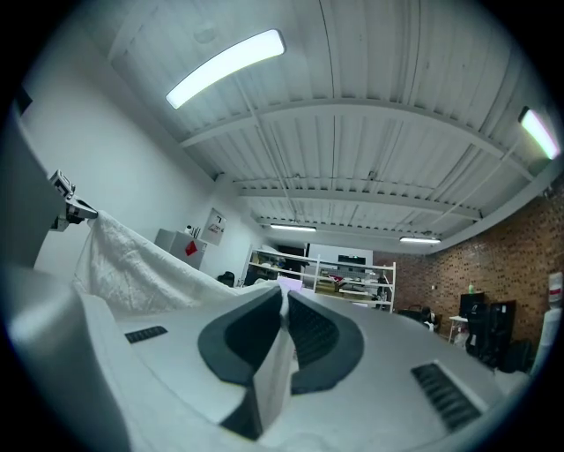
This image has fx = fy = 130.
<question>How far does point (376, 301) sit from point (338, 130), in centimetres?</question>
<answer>approximately 343 centimetres</answer>
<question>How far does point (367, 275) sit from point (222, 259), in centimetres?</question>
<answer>approximately 354 centimetres</answer>
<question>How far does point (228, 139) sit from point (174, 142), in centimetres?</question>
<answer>approximately 86 centimetres</answer>
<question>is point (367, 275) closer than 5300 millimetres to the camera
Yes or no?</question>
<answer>yes</answer>
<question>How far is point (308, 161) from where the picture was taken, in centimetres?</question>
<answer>approximately 178 centimetres</answer>
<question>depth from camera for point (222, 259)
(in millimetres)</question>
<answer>approximately 2488 millimetres</answer>
